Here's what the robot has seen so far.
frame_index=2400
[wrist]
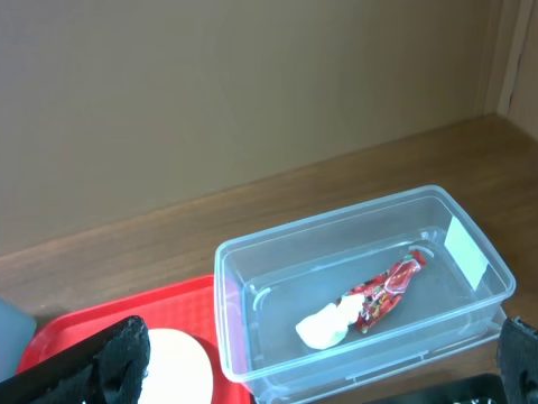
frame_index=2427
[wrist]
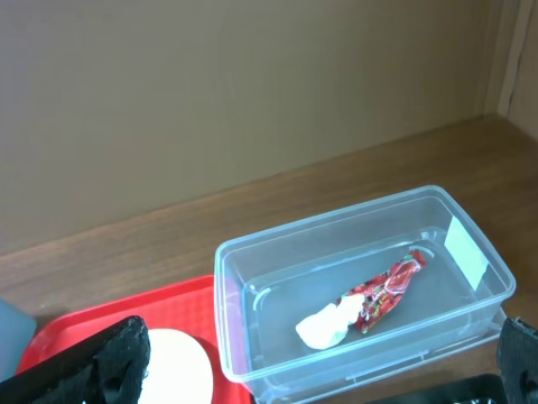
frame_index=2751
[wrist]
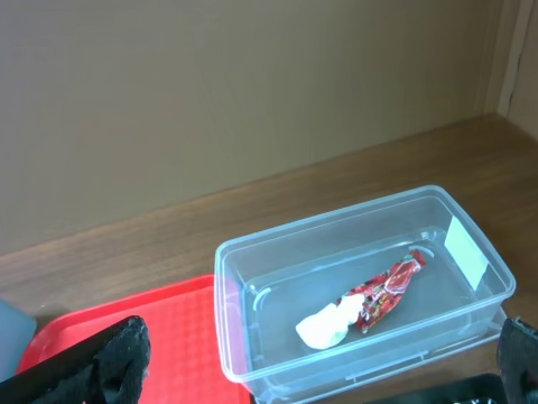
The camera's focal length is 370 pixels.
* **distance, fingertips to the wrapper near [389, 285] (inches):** 16.0
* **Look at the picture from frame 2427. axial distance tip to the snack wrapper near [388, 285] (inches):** 12.7
